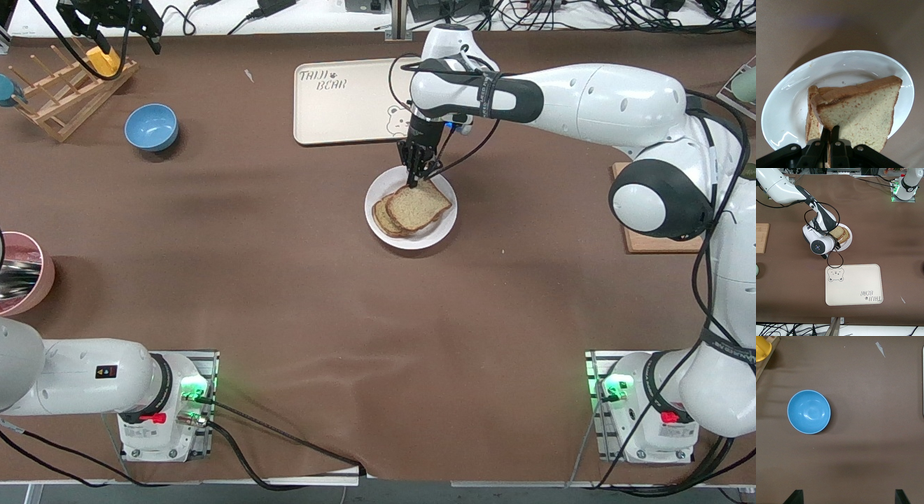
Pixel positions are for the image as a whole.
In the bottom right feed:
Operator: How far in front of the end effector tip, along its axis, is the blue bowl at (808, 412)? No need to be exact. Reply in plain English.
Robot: The forward offset of the blue bowl at (808, 412) from the gripper's fingertips along the tool axis is 14 in.
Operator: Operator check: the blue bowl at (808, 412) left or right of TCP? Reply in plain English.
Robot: Compared with the jaws, the blue bowl at (808, 412) is off to the left.
